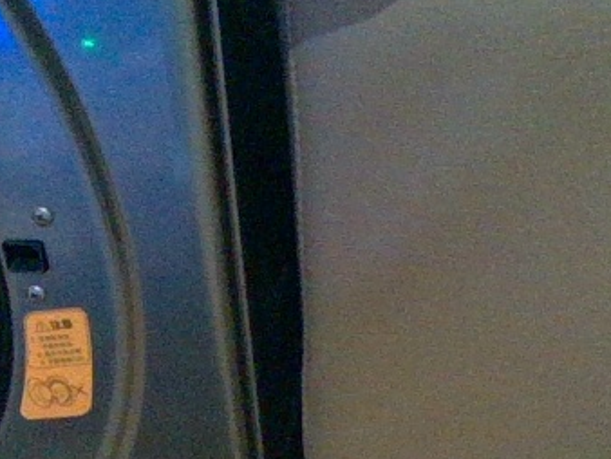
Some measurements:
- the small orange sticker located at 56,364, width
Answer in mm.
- 35 millimetres
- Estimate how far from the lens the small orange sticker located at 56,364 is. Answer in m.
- 0.346 metres
